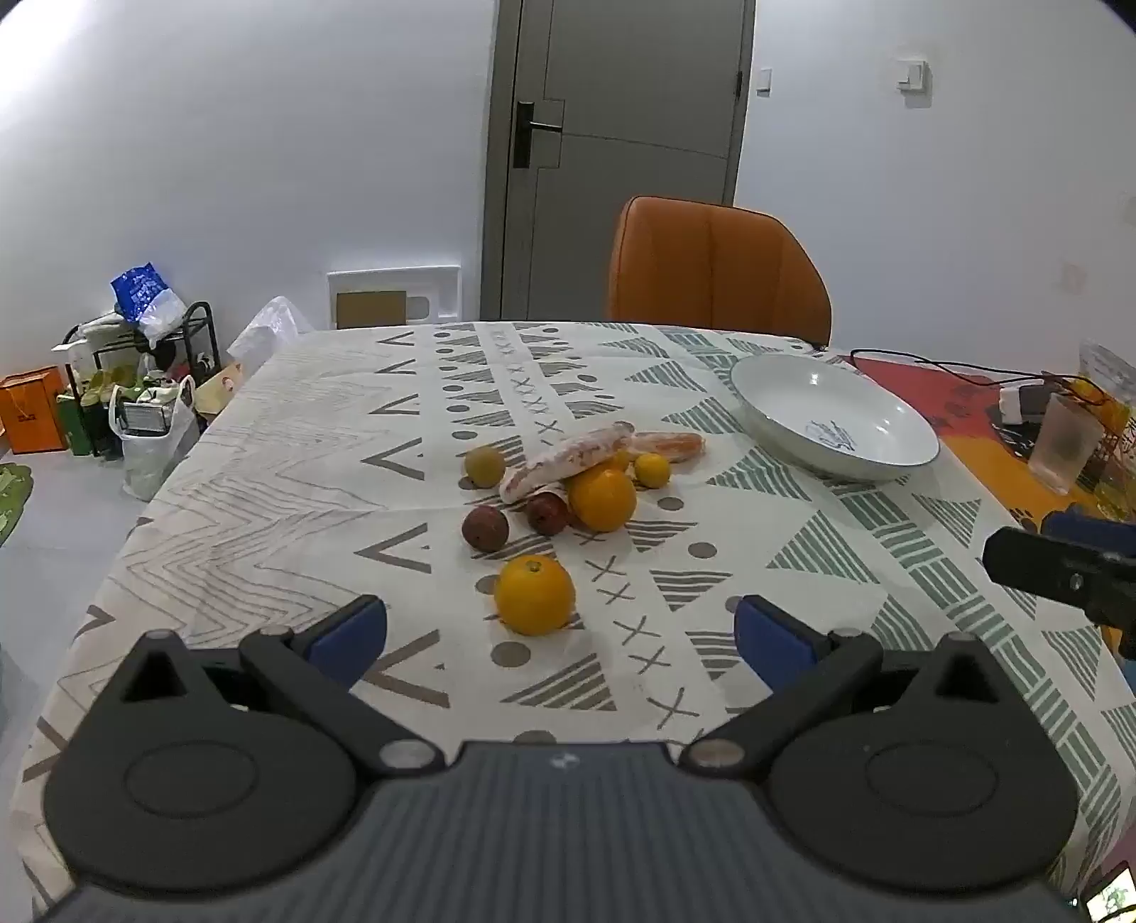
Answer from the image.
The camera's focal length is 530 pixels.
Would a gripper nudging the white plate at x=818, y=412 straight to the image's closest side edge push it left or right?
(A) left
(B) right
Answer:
B
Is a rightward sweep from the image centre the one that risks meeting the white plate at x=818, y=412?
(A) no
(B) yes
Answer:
B
